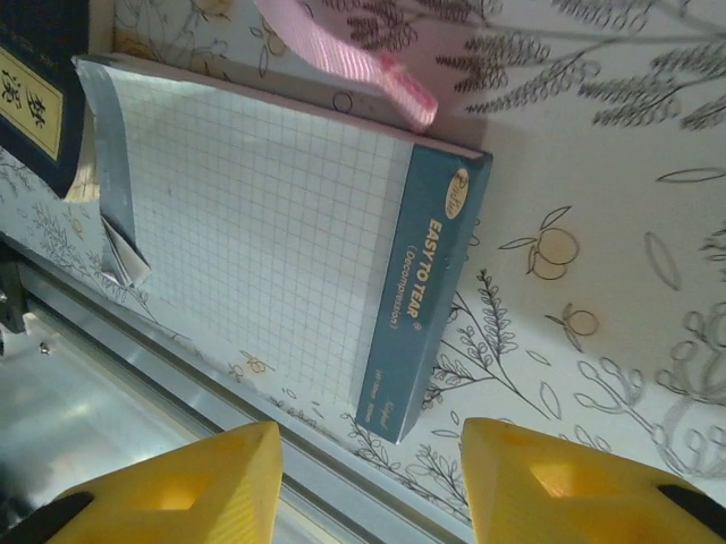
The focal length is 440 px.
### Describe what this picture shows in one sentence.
A grid-paper notepad with a teal binding lies on a plant-patterned surface beside a dark book and a pink strap, with metal rails at the lower left and yellow gripper fingers at the bottom edge.

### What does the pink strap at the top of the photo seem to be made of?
It seems to be made of ribbed woven fabric.

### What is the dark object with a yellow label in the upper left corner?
A dark-covered book

### Width across the teal binding strip at (425, 295), please. Round it.
0.02 m.

